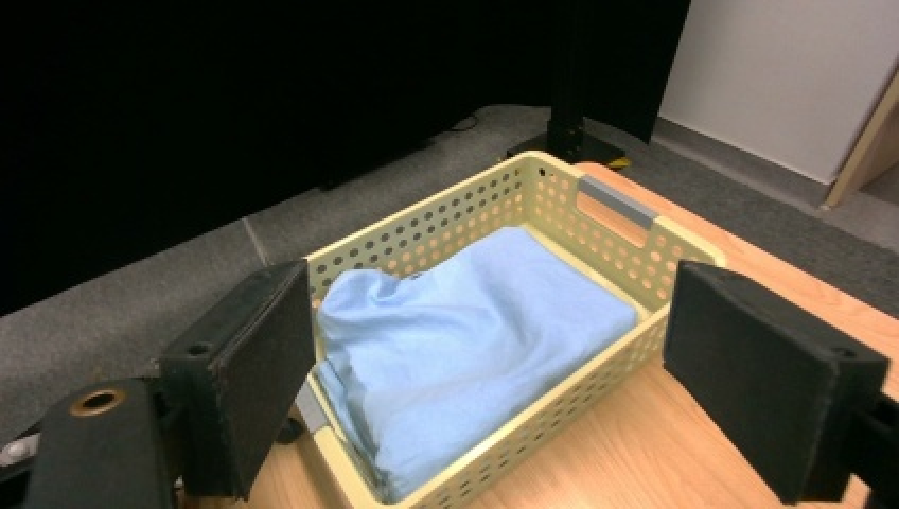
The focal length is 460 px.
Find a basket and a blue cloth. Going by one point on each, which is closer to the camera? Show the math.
Basket: pixel (620, 242), depth ≈ 39.9 cm
Blue cloth: pixel (454, 340), depth ≈ 34.1 cm
Compare the depths: 34.1 < 39.9
Answer: blue cloth
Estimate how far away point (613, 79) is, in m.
1.414
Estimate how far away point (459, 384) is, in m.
0.291
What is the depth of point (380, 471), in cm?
25.8
